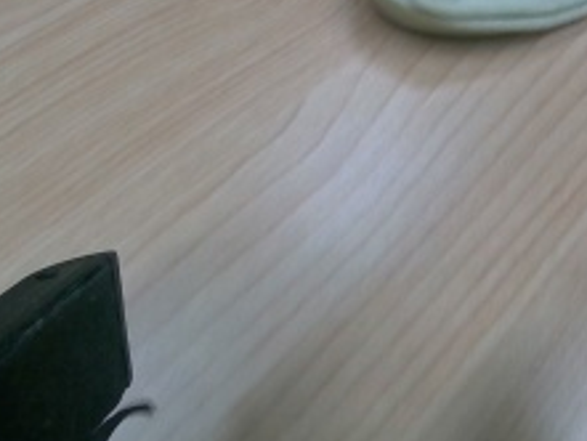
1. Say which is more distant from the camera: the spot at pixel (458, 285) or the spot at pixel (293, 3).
spot at pixel (293, 3)
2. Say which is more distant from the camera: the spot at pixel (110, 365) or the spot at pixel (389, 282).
spot at pixel (389, 282)
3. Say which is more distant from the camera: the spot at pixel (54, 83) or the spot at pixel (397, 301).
spot at pixel (54, 83)
